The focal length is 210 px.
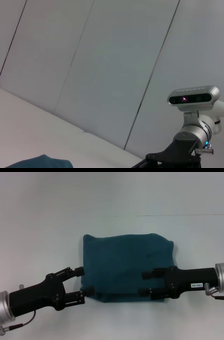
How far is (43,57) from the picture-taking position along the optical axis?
3.537 feet

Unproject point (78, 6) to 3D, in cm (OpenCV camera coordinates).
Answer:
(-14.8, -37.9, 103.2)

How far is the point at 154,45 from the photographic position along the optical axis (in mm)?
892

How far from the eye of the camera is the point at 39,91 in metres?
1.070

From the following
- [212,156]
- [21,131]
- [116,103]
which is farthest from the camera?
[116,103]

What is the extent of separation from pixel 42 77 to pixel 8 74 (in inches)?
8.59

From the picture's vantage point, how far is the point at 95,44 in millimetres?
986

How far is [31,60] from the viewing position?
1.101 m

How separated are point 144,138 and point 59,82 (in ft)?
1.580

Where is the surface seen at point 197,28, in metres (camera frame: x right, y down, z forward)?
(0.340, -0.225, 0.840)

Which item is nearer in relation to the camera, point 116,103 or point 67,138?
point 67,138

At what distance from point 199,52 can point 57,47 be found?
25.55 inches

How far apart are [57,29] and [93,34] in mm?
206

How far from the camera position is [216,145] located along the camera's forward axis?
0.786 m

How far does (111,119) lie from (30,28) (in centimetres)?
64.2

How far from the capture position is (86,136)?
0.878 m

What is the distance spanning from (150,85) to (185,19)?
0.972 feet

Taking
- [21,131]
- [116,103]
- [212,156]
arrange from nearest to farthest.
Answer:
[21,131] → [212,156] → [116,103]

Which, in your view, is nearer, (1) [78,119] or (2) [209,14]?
(2) [209,14]

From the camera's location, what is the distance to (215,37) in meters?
0.815

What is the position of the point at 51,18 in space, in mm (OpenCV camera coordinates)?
(-294, -339, 1081)

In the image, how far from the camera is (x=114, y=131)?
91.8 cm

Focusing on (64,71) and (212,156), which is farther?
(64,71)
